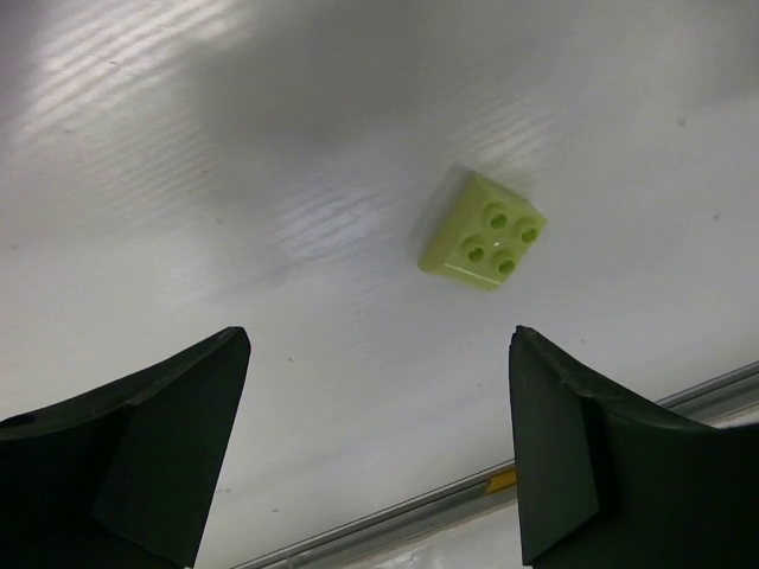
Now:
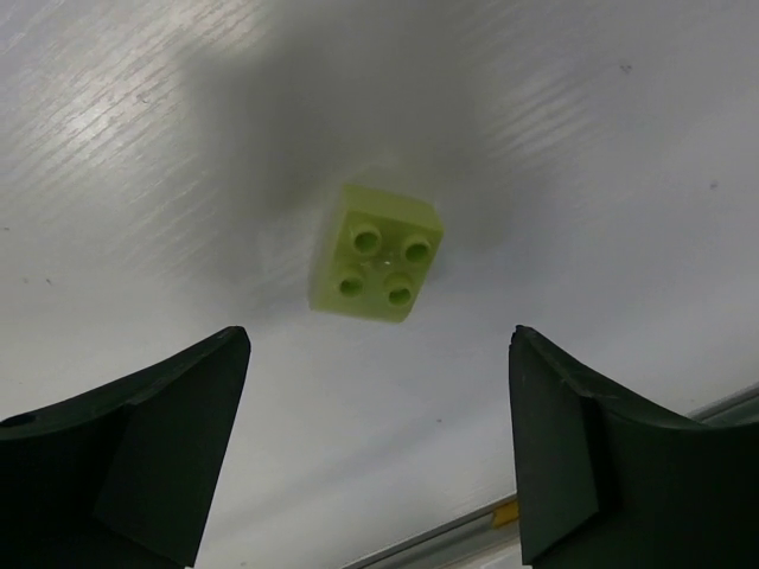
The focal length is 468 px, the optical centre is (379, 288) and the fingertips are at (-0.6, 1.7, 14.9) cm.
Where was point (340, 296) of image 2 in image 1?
[466, 261]
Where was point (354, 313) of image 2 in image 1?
[463, 277]
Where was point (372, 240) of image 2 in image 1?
[503, 221]
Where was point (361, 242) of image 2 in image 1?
[494, 221]
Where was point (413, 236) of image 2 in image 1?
[528, 222]
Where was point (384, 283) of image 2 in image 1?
[497, 256]
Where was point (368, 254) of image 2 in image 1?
[499, 230]
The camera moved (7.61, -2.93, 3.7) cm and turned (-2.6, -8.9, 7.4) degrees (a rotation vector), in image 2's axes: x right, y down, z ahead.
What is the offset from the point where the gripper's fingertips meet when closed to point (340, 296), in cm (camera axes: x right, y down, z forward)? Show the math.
Match in image 1: (466, 261)
Lens distortion: small
Without the rotation = (466, 261) rotated by (2.6, 8.9, -7.4) degrees = (539, 222)
Shift in x = 539 − 340 = 199 px
Pixels from centre = 539 − 379 = 160 px
Depth = (focal length × move right − pixels from centre × move ahead) ÷ shift = (468 × 7.61 − 160 × 3.7) ÷ 199 = (3561.48 − 592) ÷ 199 = 2969.48 ÷ 199 = 14.9 cm
Right of the camera = (x − centre x) × depth ÷ focal length = (340 − 379) × 14.9 ÷ 468 = -1.2 cm
Down from the camera = (y − centre y) × depth ÷ focal length = (296 − 288) × 14.9 ÷ 468 = 0.3 cm
Offset = (right, down, depth) − fingertips = (-1.2, 0.3, 14.9) − (-0.6, 1.7, 14.9) = (-0.6, -1.4, 0.0) cm
Between the fingers? maybe
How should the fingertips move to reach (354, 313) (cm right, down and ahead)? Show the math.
Match in image 1: (463, 277)
Lens distortion: small
Without the rotation = (463, 277) rotated by (2.6, 8.9, -7.4) degrees = (537, 239)
Shift in x = 537 − 354 = 183 px
Pixels from centre = 537 − 379 = 158 px
Depth = (focal length × move right − pixels from centre × move ahead) ÷ shift = (468 × 7.61 − 158 × 3.7) ÷ 183 = (3561.48 − 584.6) ÷ 183 = 2976.88 ÷ 183 = 16.3 cm
Right of the camera = (x − centre x) × depth ÷ focal length = (354 − 379) × 16.3 ÷ 468 = -0.9 cm
Down from the camera = (y − centre y) × depth ÷ focal length = (313 − 288) × 16.3 ÷ 468 = 0.9 cm
Offset = (right, down, depth) − fingertips = (-0.9, 0.9, 16.3) − (-0.6, 1.7, 14.9) = (-0.3, -0.8, 1.4) cm
Between the fingers? maybe
